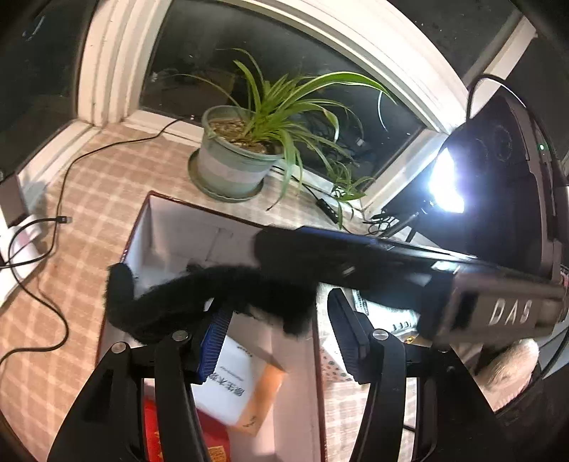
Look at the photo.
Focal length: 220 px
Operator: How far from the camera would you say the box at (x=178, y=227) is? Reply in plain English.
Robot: From the lens, the box at (x=178, y=227) is about 0.231 meters away.
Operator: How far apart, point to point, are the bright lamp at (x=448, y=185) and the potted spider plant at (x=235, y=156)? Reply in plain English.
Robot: From the bright lamp at (x=448, y=185) to the potted spider plant at (x=235, y=156) it is 0.405 meters.
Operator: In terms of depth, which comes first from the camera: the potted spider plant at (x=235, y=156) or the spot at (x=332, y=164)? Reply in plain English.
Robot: Measured from the camera, the closer of the potted spider plant at (x=235, y=156) and the spot at (x=332, y=164) is the potted spider plant at (x=235, y=156).
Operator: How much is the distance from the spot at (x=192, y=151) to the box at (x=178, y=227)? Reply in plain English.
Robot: Measured in 3D, the distance from the spot at (x=192, y=151) to the box at (x=178, y=227) is 0.243 meters.
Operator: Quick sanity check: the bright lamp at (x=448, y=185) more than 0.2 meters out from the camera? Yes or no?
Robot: yes
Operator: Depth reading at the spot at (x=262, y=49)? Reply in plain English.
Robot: The spot at (x=262, y=49) is at a depth of 0.298 meters.
